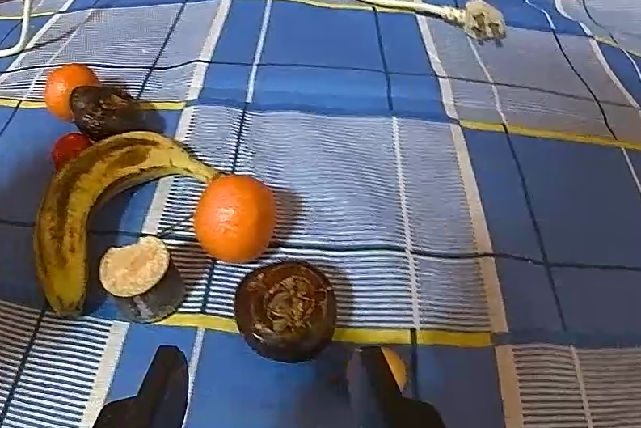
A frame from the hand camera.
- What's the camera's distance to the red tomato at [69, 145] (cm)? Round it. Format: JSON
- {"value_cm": 27}
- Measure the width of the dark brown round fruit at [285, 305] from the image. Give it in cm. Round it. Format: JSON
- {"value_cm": 4}
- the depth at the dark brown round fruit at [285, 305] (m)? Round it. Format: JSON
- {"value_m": 0.20}
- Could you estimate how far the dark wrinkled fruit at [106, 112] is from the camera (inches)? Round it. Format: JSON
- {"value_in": 11}
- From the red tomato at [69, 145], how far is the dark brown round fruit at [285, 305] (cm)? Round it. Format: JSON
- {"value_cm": 16}
